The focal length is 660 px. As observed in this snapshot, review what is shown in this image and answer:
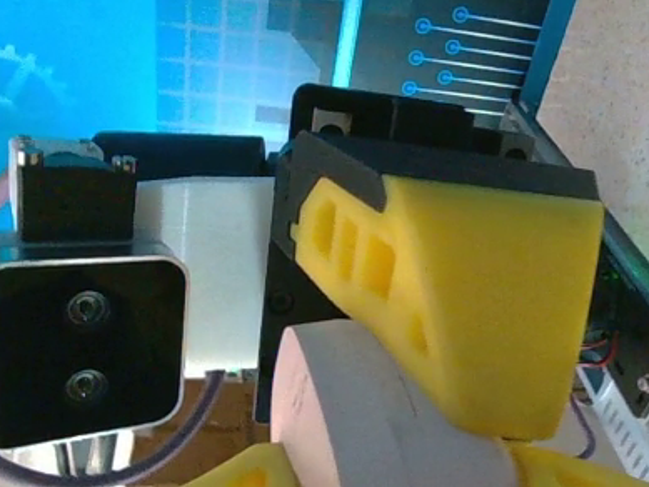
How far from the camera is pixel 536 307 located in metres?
0.086

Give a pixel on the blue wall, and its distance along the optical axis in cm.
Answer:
(40,0), 66.9 cm

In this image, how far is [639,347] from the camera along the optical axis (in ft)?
1.566

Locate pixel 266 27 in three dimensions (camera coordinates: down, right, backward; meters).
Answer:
(-0.228, -0.060, -0.700)

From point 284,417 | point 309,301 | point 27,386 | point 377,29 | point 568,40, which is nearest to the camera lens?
point 284,417

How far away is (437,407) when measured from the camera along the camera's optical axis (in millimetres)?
84

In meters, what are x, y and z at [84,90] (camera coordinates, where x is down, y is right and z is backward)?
(-0.162, -0.253, -0.727)

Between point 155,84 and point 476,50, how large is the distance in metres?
0.356

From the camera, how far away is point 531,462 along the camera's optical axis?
8.3 centimetres

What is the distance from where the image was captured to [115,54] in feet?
2.317

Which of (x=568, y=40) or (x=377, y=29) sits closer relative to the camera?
(x=568, y=40)

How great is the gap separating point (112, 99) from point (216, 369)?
2.035 ft

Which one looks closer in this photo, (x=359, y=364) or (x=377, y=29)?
(x=359, y=364)

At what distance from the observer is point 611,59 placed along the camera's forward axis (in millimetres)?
555

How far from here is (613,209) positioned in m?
0.539

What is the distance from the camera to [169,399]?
6.07 inches

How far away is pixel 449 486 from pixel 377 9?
0.682 meters
